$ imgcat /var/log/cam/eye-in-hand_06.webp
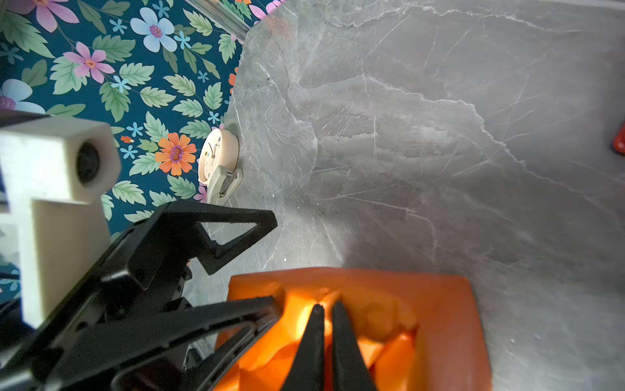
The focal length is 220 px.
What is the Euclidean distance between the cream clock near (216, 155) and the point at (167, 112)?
Roughly 26.2 centimetres.
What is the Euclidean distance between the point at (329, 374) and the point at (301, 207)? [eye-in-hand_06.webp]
Roughly 24.7 centimetres.
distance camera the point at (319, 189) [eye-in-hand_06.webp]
Roughly 29.1 centimetres.
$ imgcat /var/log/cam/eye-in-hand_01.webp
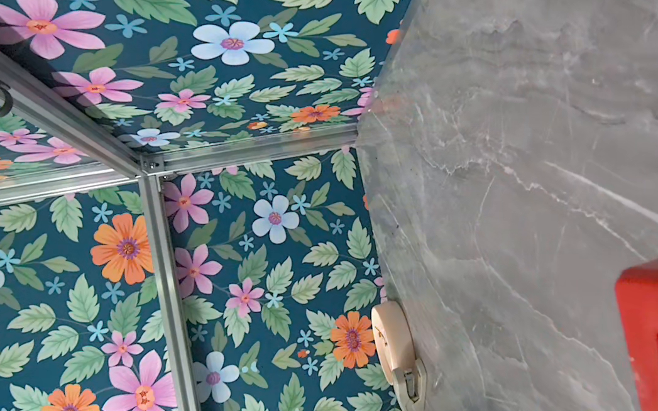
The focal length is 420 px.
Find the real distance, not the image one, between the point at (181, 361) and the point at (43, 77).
Roughly 49.7 centimetres.
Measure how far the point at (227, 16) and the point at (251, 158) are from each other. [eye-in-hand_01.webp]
Roughly 42.3 centimetres.
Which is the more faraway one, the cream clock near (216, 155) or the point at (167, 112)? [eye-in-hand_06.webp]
The point at (167, 112).
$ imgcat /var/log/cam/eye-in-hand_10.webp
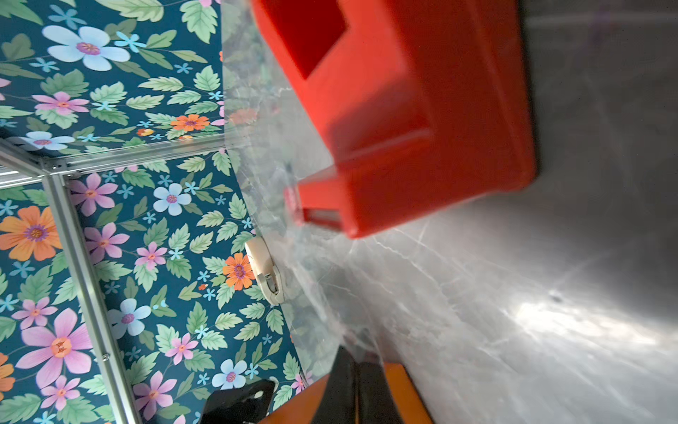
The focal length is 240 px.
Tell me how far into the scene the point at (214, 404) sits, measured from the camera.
Roughly 25.2 centimetres.
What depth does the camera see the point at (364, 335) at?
Roughly 23.3 centimetres.
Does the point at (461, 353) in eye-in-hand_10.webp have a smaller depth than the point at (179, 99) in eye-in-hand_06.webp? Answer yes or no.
Yes.
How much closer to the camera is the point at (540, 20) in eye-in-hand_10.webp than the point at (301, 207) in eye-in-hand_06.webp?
24.1 centimetres.
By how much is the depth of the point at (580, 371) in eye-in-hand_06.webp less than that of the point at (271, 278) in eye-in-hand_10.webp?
44.6 centimetres.
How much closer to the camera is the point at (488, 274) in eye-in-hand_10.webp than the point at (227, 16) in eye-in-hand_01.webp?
35.7 centimetres.
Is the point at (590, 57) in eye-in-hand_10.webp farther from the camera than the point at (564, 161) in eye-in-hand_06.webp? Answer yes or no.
No.
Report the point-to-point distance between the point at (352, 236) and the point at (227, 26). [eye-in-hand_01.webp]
Roughly 50.3 centimetres.
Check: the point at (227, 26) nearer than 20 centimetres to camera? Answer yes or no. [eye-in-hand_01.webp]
No.
